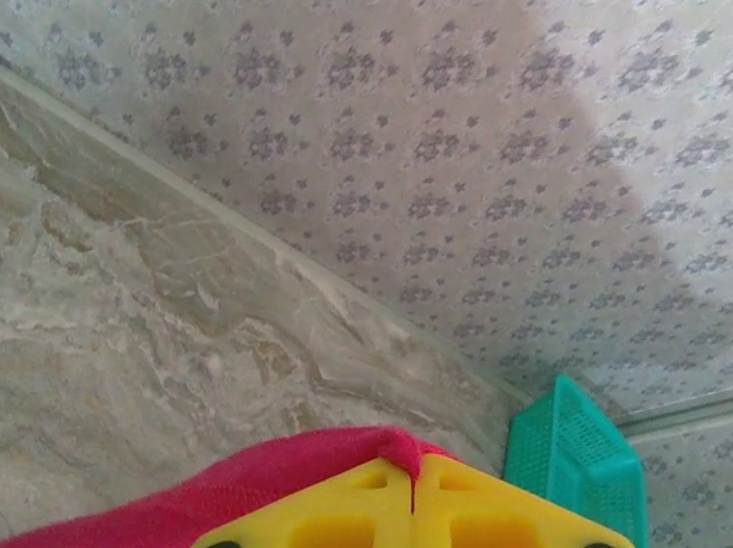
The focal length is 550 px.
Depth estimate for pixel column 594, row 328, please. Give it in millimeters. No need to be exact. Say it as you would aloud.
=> seven hundred seventy-seven millimetres
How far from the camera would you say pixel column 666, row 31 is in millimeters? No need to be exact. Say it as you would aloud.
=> four hundred thirty-three millimetres
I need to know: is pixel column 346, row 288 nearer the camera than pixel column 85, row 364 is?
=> no
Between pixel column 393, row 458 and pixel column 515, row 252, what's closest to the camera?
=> pixel column 393, row 458
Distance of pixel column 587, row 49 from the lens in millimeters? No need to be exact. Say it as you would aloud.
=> four hundred fifty-five millimetres
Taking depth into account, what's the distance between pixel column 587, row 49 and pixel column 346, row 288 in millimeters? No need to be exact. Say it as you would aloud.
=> four hundred one millimetres
